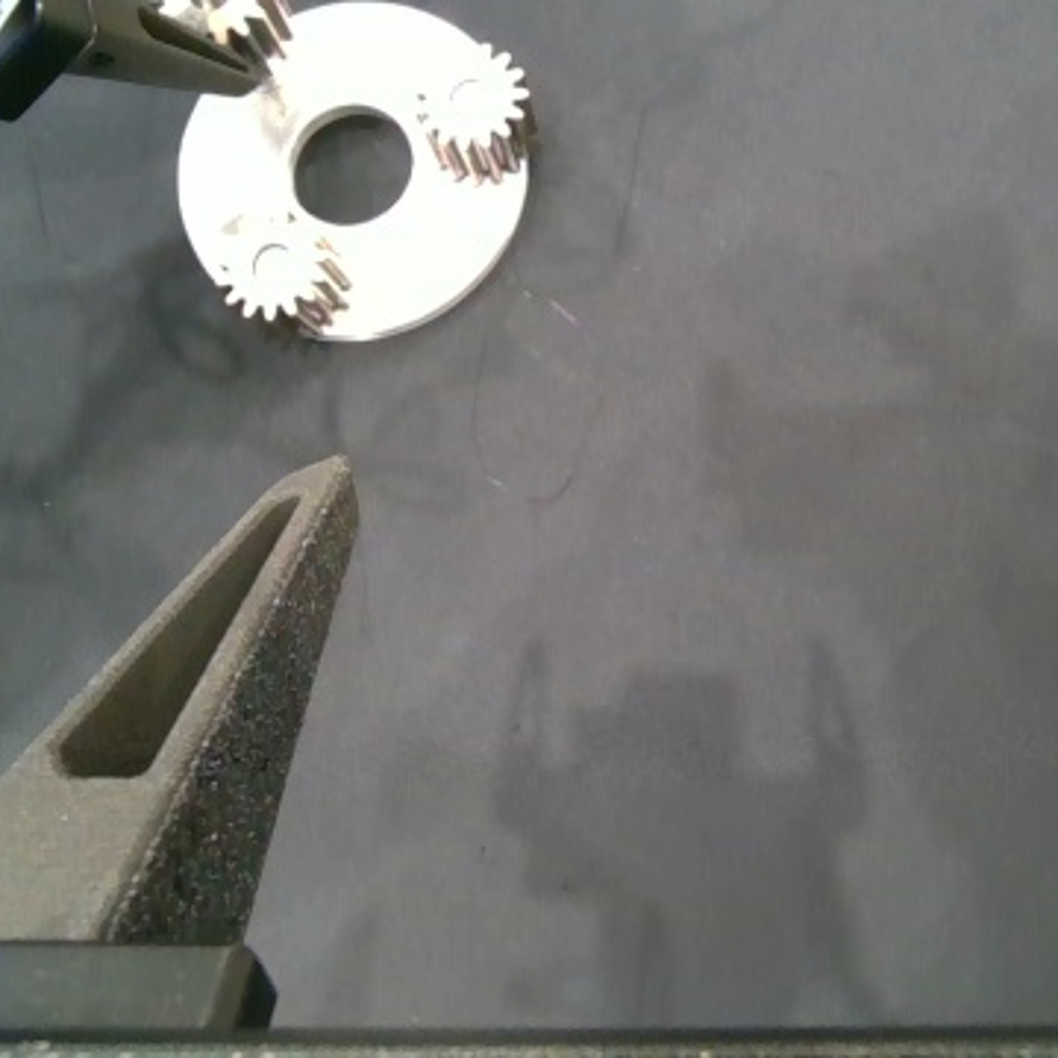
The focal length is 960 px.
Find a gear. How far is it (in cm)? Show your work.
Location: (474, 113)
Edges: (447, 75), (519, 165)
Apparent span = √((519 − 447)² + (165 − 75)²) = 115 px
True span ≈ 4.4 cm
Distance = focal length × true span / apparent span = 960 × 4.4 / 115 = 36.7 cm
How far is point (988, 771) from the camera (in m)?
0.338
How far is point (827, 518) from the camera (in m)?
0.352
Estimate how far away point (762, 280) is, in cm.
36.3
